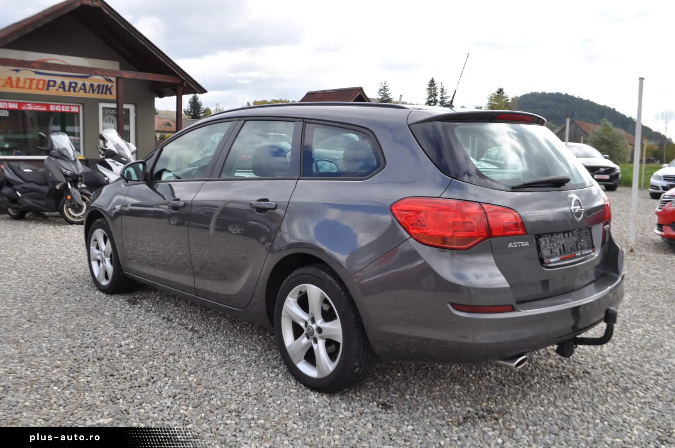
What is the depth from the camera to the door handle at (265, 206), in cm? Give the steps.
Edges: (249, 206), (277, 204)
Actual span parallel to the image plane ≈ 15.0 cm
Span in pixels = √((277 − 249)² + (206 − 204)²) = 28 px
Focal length ≈ 620 px
Depth = focal length × actual span ÷ span in pixels = 620 × 15.0 ÷ 28 = 332.1 cm
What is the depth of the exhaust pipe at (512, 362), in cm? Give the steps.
Edges: (495, 364), (528, 357)
Actual span parallel to the image plane ≈ 15.7 cm
Span in pixels = √((528 − 495)² + (364 − 357)²) = 34 px
Depth = focal length × actual span ÷ span in pixels = 620 × 15.7 ÷ 34 = 286.3 cm
